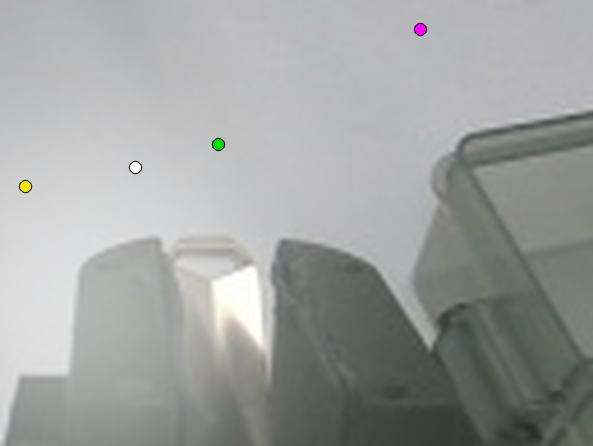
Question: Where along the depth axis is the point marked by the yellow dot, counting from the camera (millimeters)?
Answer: 217 millimeters or so.

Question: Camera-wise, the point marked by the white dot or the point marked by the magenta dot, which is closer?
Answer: Looks like the point marked by the white dot.

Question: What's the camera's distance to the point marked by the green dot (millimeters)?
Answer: Around 232 millimeters.

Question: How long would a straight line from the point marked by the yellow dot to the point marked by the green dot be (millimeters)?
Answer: roughly 46 millimeters

